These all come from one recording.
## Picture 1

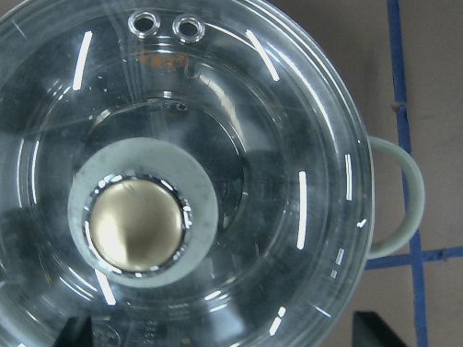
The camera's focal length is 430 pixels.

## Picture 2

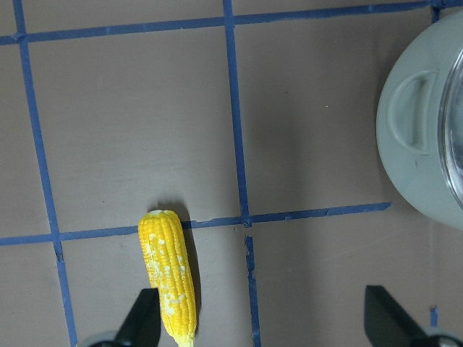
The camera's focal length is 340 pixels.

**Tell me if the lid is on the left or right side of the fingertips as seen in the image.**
right

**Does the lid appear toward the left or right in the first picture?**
left

